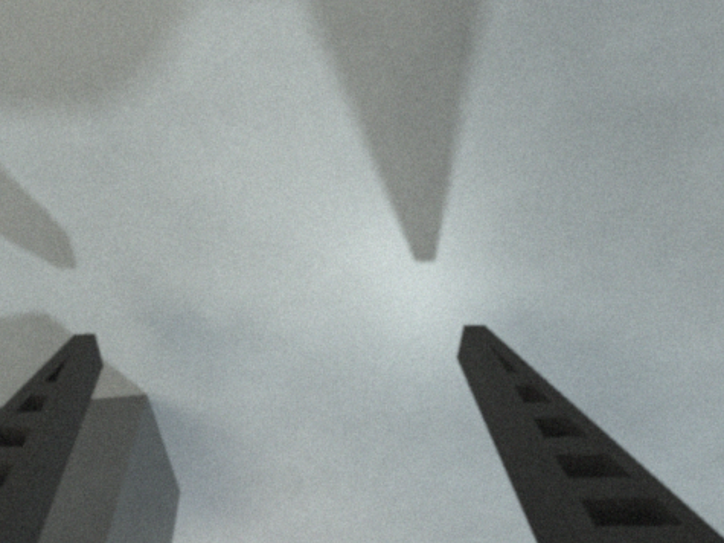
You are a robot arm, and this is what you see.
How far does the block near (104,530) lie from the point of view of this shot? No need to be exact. 4 inches.
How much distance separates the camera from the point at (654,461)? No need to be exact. 7 inches, roughly.
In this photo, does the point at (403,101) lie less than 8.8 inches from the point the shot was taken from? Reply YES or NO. YES.
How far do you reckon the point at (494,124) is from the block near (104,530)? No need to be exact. Around 5 inches, point to point.
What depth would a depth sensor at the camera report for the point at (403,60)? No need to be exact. Maybe 4 inches.
